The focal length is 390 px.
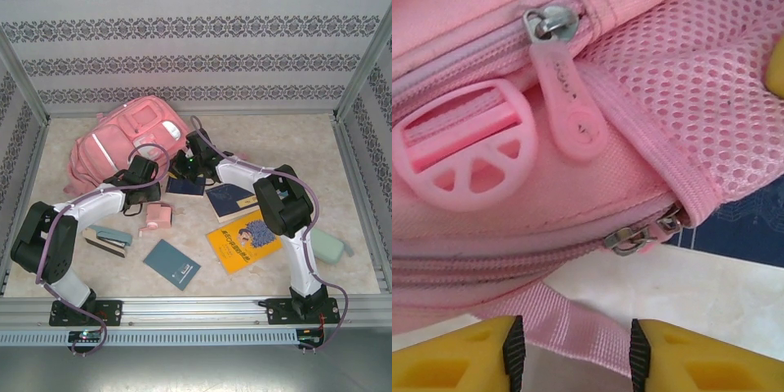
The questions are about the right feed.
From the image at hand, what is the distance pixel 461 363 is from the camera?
0.231 ft

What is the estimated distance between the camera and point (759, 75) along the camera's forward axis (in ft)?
0.341

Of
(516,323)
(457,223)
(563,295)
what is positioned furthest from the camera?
(563,295)

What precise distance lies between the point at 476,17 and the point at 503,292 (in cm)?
8.3

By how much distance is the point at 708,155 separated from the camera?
0.100 metres

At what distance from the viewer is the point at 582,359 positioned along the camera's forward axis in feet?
0.473

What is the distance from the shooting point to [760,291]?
0.167 meters

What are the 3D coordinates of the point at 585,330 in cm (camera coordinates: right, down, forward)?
(-0.1, 5.1, 14.6)

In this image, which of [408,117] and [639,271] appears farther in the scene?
[639,271]

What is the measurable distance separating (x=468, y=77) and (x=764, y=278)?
144 millimetres

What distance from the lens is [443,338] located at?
77 mm

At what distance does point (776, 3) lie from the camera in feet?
0.375

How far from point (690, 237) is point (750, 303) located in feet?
0.136

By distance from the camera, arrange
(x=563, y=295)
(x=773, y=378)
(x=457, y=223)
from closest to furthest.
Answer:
1. (x=773, y=378)
2. (x=457, y=223)
3. (x=563, y=295)

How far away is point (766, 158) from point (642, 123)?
0.032m

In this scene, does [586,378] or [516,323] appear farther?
[586,378]

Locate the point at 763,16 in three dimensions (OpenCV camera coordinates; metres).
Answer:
(0.051, -0.052, 0.113)

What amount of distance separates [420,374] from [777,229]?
0.146m

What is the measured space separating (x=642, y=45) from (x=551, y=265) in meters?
0.074

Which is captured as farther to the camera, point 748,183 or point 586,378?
point 586,378

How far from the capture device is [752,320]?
0.542ft

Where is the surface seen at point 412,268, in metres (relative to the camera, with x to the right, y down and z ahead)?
(-0.053, 0.022, 0.114)

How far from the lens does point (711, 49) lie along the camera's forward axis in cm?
10.9
